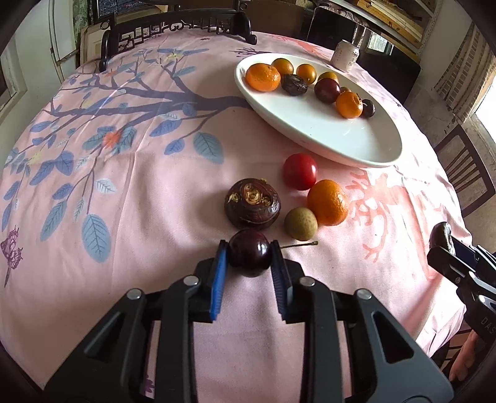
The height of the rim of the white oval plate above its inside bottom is 29 mm.
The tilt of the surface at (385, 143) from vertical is 47°.
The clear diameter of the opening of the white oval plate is 248 mm.
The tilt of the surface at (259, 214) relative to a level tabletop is 17°.
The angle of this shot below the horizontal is 61°.
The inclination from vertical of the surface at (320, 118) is 90°.
